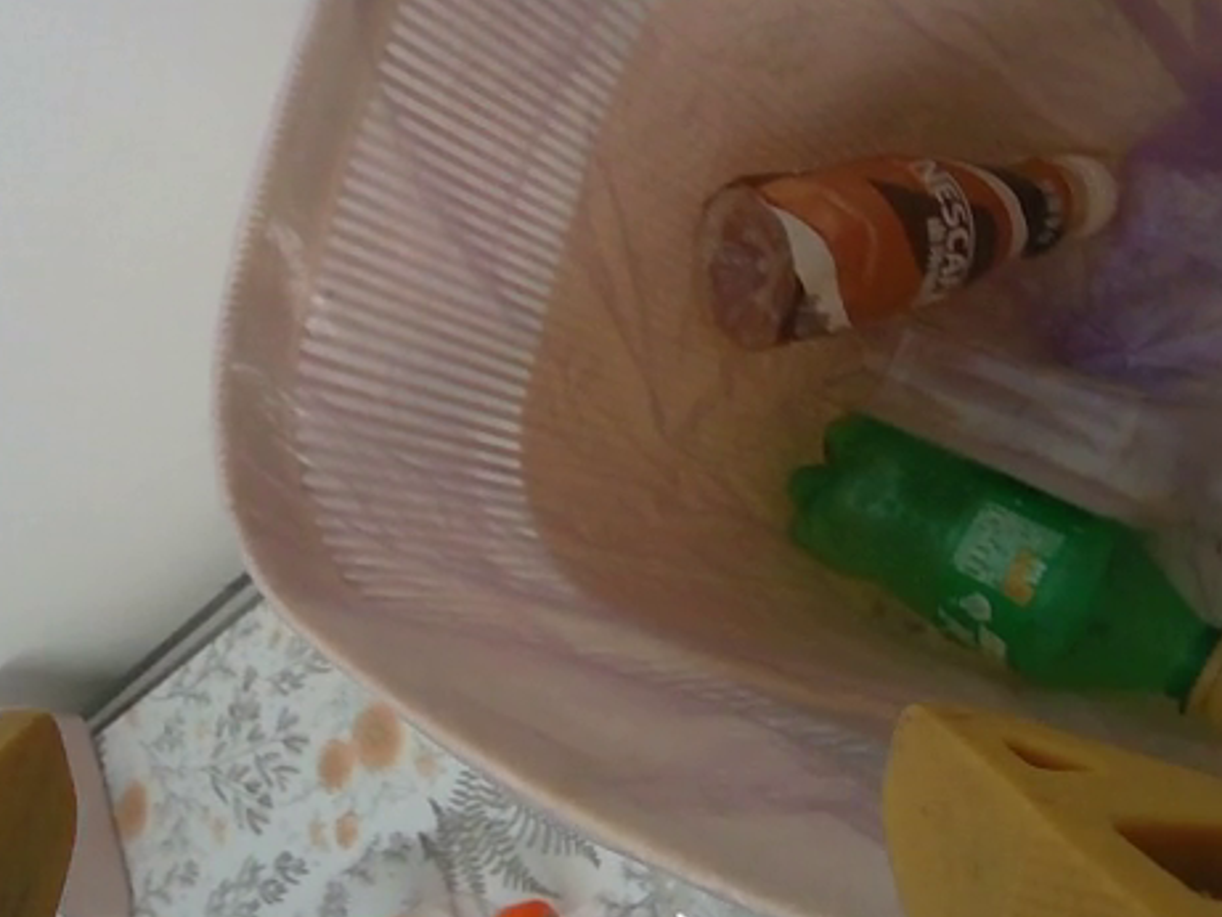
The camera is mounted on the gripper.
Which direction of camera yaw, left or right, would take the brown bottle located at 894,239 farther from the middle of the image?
left
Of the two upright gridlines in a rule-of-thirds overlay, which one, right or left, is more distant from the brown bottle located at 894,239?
left
